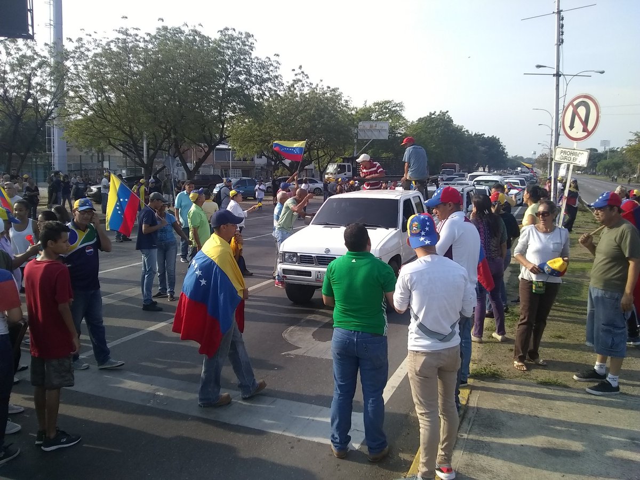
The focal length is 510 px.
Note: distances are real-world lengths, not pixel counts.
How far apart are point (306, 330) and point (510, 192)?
752 inches

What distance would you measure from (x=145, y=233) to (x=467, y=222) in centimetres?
542

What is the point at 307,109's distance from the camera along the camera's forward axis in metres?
42.6

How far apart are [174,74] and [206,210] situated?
18.0 meters

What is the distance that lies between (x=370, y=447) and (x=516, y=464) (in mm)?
1094

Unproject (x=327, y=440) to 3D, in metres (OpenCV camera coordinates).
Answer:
(0.06, 1.68, 4.26)

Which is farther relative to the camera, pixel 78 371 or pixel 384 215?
pixel 384 215

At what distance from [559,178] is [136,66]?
21.1 m

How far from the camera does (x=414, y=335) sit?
3590 mm

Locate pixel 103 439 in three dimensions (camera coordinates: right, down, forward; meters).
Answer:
(-1.83, 1.69, 4.32)

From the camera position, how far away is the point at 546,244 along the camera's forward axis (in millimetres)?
5512

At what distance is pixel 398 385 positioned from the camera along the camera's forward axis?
5.42 metres

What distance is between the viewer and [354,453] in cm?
406

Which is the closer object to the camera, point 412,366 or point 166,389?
point 412,366

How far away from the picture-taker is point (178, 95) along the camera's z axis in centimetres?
2567

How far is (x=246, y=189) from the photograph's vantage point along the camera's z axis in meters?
36.7

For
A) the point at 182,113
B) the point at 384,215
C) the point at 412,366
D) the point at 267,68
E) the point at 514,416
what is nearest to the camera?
the point at 412,366

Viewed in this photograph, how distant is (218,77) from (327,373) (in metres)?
25.7

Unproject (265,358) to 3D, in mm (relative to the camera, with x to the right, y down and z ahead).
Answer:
(-661, 1434, 6148)

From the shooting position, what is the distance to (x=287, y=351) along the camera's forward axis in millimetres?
6391

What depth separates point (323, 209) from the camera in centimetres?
926

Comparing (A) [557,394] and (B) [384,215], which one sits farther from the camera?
(B) [384,215]

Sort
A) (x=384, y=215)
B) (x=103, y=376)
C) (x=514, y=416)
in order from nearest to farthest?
(x=514, y=416), (x=103, y=376), (x=384, y=215)
